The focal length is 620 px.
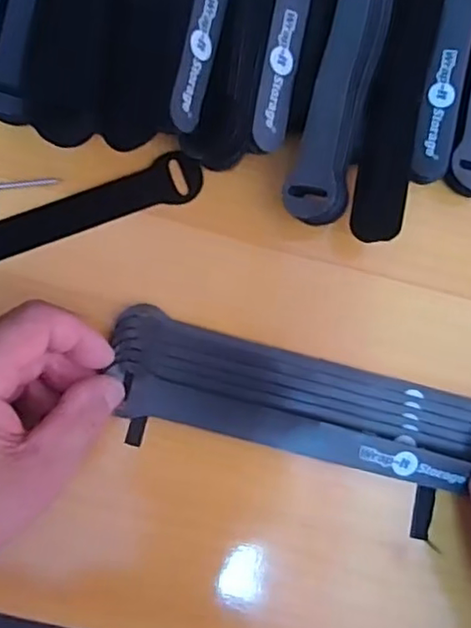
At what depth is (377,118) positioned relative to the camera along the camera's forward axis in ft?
1.000

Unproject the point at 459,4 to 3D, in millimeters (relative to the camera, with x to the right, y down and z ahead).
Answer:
(115, -159, 316)

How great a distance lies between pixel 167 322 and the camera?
0.323 m

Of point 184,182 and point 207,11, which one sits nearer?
point 207,11

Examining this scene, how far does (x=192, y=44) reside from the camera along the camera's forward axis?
0.289 m

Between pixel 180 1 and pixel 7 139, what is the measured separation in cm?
11.5

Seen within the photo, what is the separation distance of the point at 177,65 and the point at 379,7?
101mm

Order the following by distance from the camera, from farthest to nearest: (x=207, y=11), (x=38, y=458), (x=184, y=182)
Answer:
1. (x=184, y=182)
2. (x=207, y=11)
3. (x=38, y=458)

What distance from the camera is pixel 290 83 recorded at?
1.001ft

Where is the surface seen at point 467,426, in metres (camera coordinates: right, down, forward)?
(0.121, 0.059, 0.323)

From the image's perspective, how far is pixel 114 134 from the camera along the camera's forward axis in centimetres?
27.6

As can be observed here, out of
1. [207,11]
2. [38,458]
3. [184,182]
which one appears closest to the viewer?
[38,458]

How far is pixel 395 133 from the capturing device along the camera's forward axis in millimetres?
303

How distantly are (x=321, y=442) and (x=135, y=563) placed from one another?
1.128 feet

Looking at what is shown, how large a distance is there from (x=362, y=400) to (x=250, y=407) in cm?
5.9

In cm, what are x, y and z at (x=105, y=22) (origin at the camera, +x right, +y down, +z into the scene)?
(-5.7, -12.8, 27.4)

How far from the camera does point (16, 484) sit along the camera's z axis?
10.24 inches

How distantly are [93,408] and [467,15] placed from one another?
10.73 inches

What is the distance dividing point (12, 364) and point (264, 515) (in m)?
0.382

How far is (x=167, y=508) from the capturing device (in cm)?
60.2

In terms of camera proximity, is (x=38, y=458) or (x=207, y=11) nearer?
(x=38, y=458)

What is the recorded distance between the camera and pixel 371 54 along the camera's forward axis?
11.74 inches

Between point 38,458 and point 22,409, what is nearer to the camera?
point 38,458
